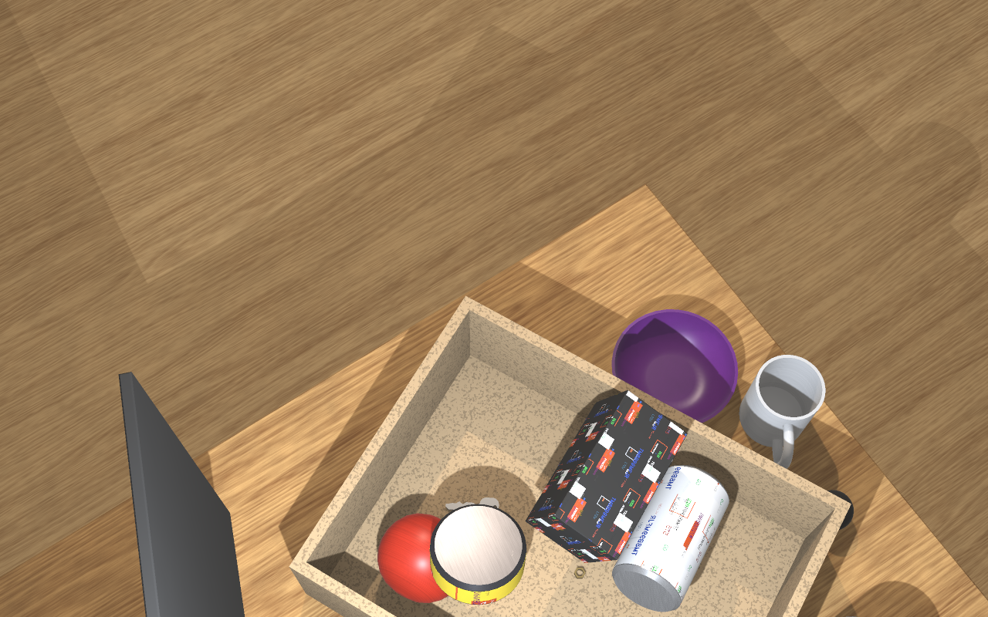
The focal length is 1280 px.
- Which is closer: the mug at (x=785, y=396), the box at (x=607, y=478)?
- The box.
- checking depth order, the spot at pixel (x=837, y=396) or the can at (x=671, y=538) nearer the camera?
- The can at (x=671, y=538).
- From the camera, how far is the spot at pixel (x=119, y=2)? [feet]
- 8.5 feet.
